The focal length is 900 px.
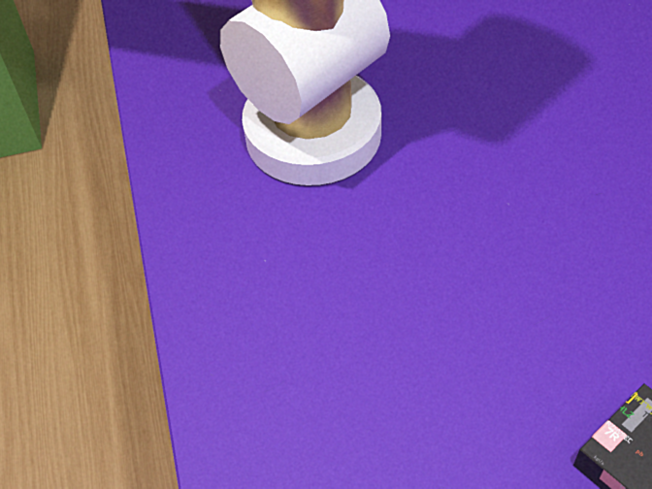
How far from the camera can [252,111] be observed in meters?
0.809

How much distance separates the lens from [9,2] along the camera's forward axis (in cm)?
208.4

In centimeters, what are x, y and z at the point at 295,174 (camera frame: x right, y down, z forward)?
(-2.7, -6.1, 78.4)

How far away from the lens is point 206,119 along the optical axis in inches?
33.65

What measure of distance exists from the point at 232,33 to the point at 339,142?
5.24 inches

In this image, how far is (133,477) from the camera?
1575 mm

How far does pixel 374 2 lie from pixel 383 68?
0.165 meters

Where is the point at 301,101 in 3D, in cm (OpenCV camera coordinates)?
(-1.9, -11.2, 70.2)

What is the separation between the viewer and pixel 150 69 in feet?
2.959

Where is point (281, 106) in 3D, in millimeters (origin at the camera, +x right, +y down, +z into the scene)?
(-36, -112, 730)

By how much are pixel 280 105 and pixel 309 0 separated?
9.3cm

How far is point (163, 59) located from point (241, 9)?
10.6cm

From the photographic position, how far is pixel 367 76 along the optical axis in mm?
880

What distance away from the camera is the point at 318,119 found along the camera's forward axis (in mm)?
767

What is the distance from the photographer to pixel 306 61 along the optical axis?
0.692 metres

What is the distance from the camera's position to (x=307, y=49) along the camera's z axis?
69.2cm

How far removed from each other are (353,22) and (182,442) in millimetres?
349
